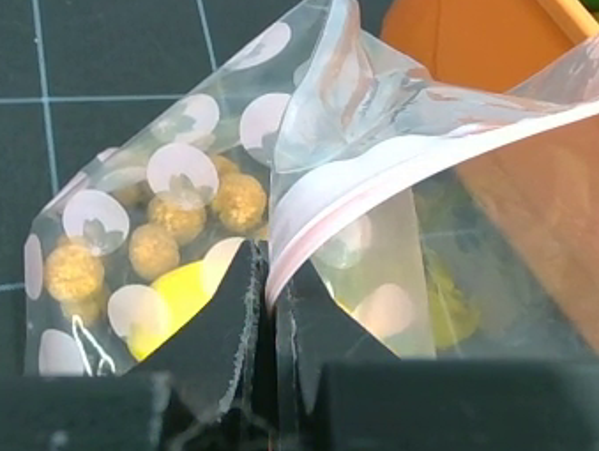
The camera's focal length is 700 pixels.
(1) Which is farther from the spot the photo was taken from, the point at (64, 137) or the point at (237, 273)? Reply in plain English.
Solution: The point at (64, 137), it's more distant.
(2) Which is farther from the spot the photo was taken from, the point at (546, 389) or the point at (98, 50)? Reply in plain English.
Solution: The point at (98, 50), it's more distant.
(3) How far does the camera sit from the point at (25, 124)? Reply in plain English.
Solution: I'd say 37.4 cm.
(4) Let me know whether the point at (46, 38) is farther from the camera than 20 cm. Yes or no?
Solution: Yes
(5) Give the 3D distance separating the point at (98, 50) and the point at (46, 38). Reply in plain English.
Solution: Best guess: 3.0 cm.
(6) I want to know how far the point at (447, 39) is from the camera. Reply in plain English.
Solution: Its depth is about 38.4 cm.
